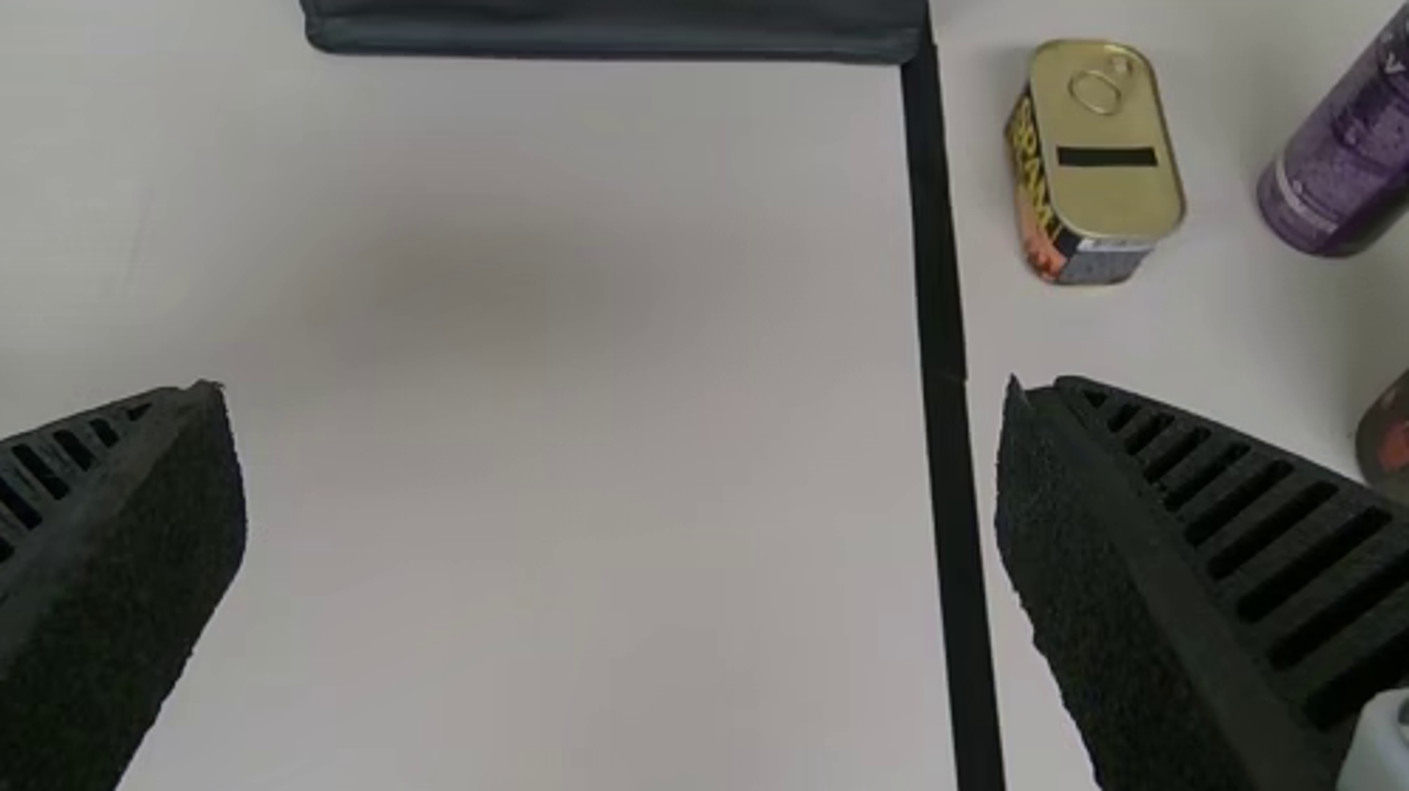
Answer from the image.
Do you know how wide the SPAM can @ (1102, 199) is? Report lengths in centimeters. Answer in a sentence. Width-wise, the SPAM can @ (1102, 199) comes in at 6.3 cm.
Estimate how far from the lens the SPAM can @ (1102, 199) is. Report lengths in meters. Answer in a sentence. The SPAM can @ (1102, 199) appears at a camera distance of 0.455 m.
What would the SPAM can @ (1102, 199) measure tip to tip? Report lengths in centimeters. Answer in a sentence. Along its longest axis, the SPAM can @ (1102, 199) measures 10.8 cm.
